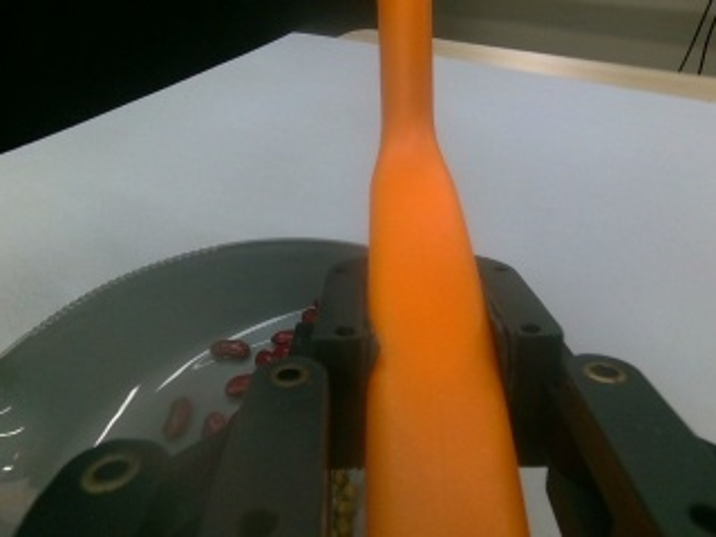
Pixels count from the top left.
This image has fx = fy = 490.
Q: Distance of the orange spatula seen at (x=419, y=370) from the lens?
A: 8.1 centimetres
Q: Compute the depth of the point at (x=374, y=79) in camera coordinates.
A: 39.8 centimetres
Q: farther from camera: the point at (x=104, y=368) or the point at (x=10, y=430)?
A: The point at (x=104, y=368)
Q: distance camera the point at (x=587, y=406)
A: 6.4 centimetres
